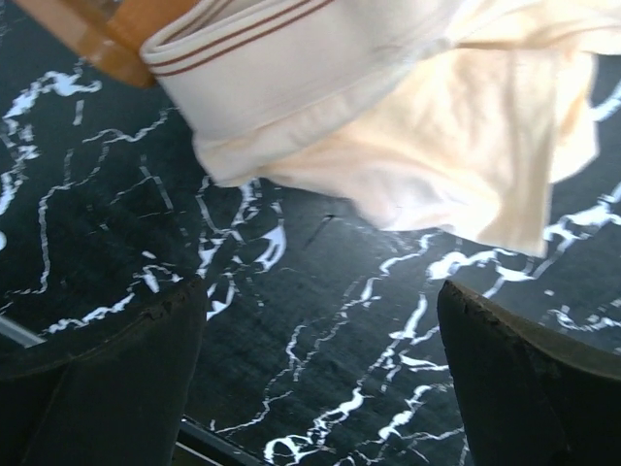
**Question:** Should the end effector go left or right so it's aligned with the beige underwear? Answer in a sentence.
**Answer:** Relative to the gripper, the beige underwear is on the right.

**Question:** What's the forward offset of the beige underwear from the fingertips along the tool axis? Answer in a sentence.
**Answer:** Moving straight along its axis, the tool tip reaches the level of the beige underwear after 2.5 inches.

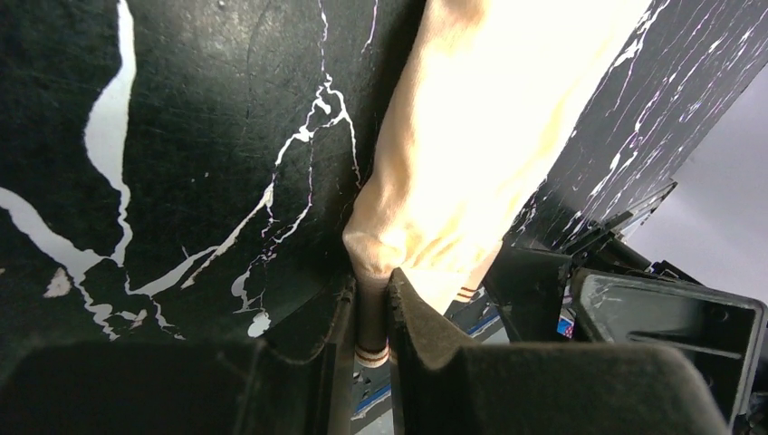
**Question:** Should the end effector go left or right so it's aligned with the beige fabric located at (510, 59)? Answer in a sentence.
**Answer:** Relative to the gripper, the beige fabric located at (510, 59) is on the right.

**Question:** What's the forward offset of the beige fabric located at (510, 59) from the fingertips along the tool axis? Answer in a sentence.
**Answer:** Moving straight along its axis, the tool tip reaches the level of the beige fabric located at (510, 59) after 0.9 inches.

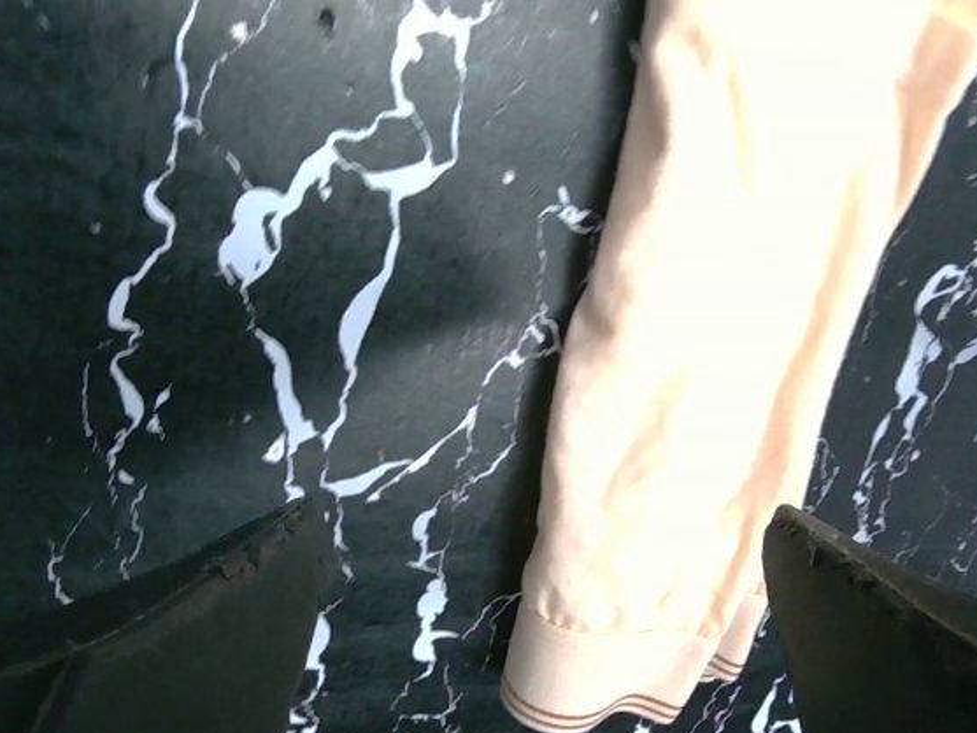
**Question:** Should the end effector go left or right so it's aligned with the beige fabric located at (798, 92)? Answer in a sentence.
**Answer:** Relative to the gripper, the beige fabric is on the right.

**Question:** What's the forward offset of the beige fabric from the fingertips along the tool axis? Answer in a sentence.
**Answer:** Moving straight along its axis, the tool tip reaches the level of the beige fabric after 3.8 inches.

